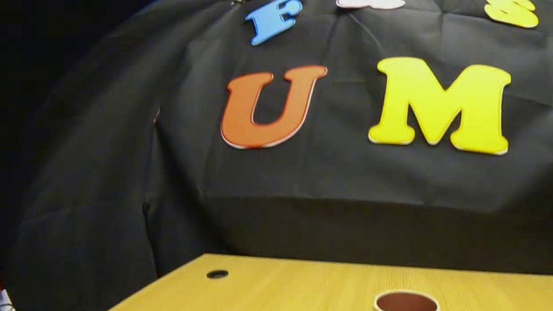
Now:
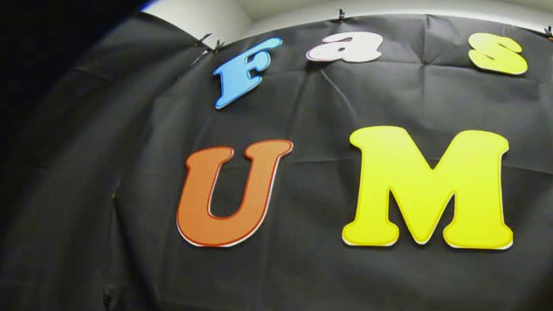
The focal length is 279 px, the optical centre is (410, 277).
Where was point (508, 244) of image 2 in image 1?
[503, 150]
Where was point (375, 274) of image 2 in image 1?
[394, 164]
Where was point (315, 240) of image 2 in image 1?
[345, 139]
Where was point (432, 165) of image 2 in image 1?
[445, 88]
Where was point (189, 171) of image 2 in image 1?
[231, 93]
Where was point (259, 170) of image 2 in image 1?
[298, 88]
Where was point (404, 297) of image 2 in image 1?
[416, 182]
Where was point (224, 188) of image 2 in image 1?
[266, 102]
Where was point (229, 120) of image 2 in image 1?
[266, 54]
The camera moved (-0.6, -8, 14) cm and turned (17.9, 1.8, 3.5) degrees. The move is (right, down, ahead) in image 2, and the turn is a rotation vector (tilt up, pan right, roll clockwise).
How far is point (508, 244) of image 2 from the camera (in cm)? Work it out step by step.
In image 1: (503, 150)
Lens distortion: too large to triangulate
Estimated depth: about 52.4 cm
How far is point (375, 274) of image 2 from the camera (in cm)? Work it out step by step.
In image 1: (394, 164)
Lens distortion: too large to triangulate
Estimated depth: about 50.2 cm
